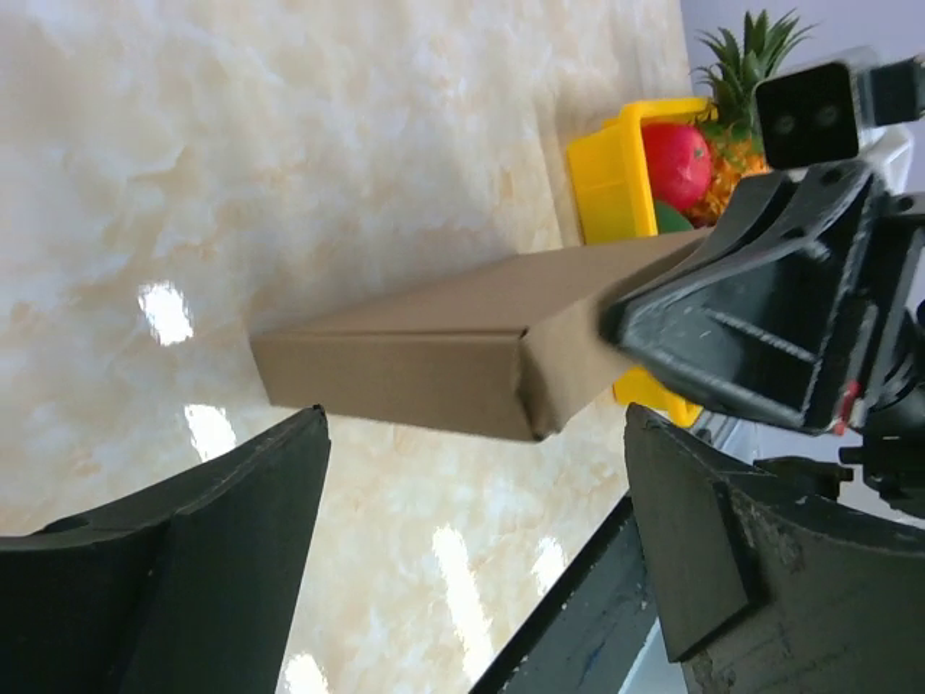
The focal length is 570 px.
- Which way is the brown box at pixel 489,350 from the fingertips, left or right, and how far in centimetres? Return JSON. Use signs: + is right.
- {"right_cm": 0.4}
- Camera-to-yellow tray at pixel 609,169 range in centimetres? Return JSON.
- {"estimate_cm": 40.7}
- Is the yellow tray at pixel 609,169 to your left, gripper-wise? Return JSON.
- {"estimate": false}
